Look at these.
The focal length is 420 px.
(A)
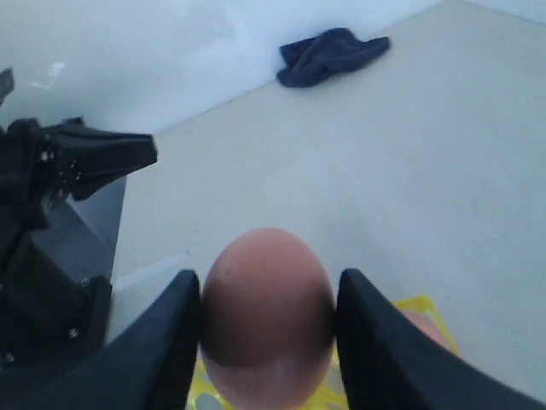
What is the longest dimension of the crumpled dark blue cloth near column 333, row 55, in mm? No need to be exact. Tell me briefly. Around 196 millimeters, longest side.
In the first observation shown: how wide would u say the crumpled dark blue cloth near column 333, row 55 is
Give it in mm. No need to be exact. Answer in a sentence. That'd be about 80 millimeters.
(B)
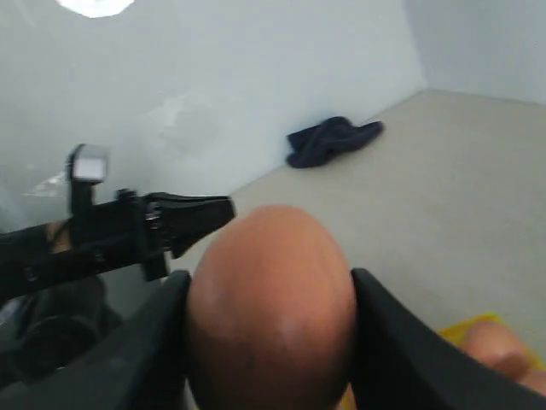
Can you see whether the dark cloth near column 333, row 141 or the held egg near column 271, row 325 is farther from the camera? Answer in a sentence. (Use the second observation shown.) The more distant is the dark cloth.
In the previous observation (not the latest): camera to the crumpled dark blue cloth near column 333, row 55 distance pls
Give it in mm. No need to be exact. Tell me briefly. Maybe 736 millimeters.
